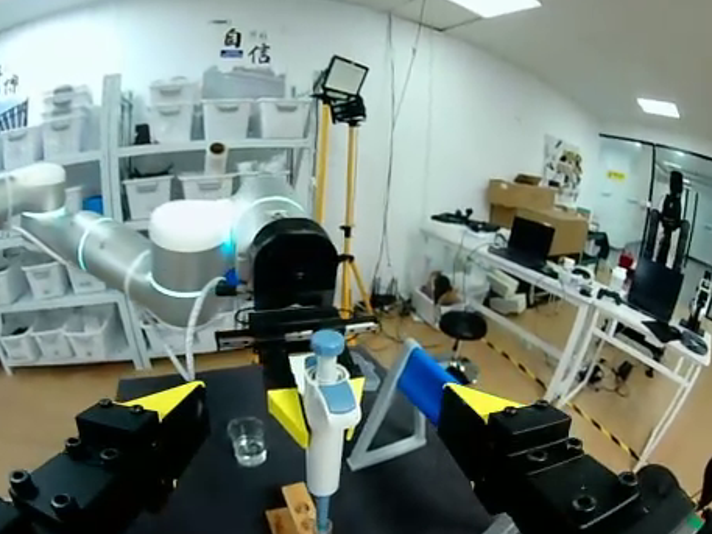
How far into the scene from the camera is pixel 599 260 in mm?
4118

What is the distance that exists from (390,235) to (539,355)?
163.5 centimetres

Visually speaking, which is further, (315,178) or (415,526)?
(315,178)

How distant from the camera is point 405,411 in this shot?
0.683 m

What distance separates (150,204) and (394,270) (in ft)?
6.973

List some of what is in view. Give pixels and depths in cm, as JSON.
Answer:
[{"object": "pipette", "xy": [327, 438], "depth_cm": 17.8}]

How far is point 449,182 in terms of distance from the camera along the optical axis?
299.6 cm

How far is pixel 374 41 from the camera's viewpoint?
2.256 metres

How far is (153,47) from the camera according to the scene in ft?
5.127

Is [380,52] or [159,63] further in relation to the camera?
[380,52]

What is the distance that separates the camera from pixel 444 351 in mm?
2315

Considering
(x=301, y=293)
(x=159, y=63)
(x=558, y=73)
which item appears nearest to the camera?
(x=301, y=293)

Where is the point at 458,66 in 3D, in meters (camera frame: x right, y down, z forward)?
(1.041, -1.944, 2.663)

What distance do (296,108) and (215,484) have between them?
1796 millimetres

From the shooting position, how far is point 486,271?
302.8cm

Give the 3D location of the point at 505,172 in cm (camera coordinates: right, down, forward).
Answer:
(168.4, -105.4, 330.3)

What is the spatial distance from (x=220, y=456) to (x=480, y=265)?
300.6 centimetres

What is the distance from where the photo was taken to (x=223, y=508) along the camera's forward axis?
15.90 inches
